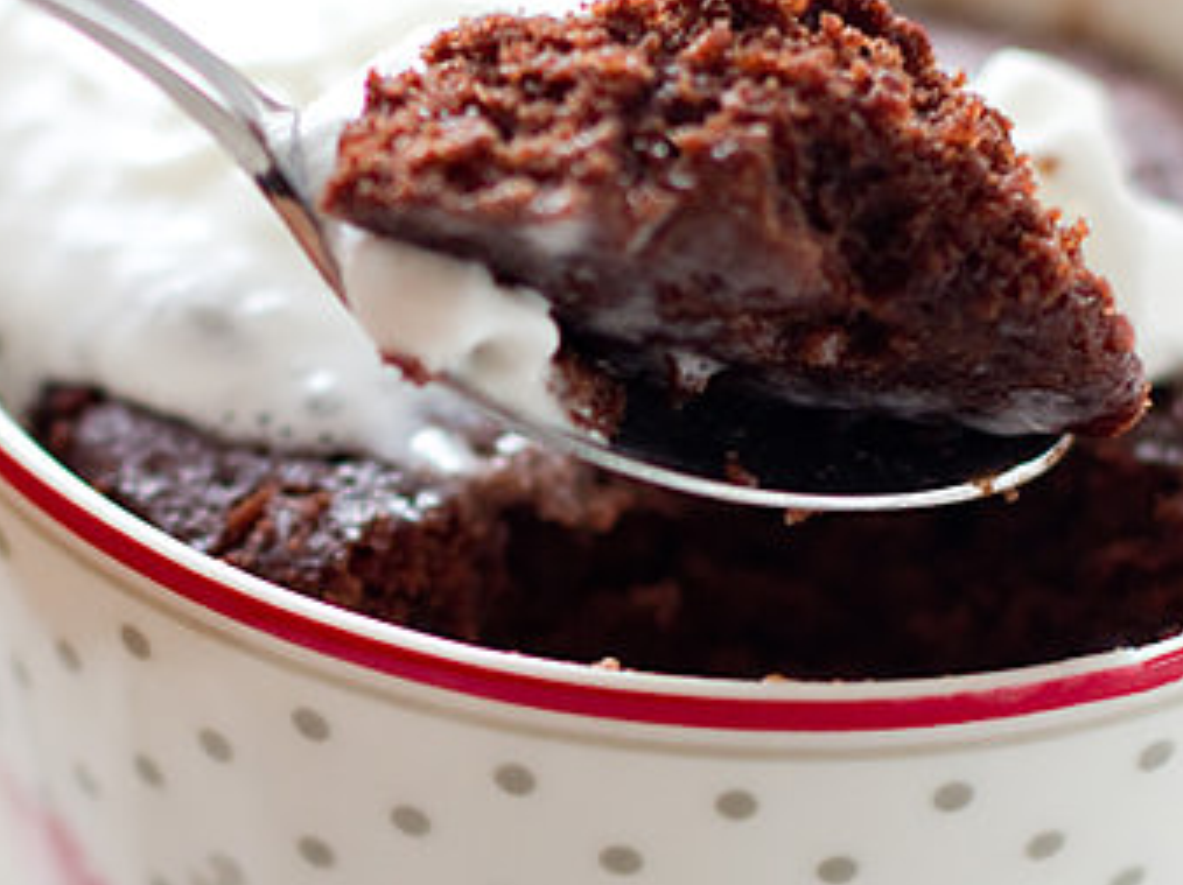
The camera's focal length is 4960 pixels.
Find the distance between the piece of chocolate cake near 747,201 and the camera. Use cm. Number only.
25.7
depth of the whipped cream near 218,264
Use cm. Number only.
28.9
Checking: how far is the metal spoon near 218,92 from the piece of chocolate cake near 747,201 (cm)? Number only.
3.9
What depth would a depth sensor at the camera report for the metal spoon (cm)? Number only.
28.3
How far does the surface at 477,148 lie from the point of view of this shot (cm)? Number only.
26.5
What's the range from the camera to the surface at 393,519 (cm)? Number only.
27.8
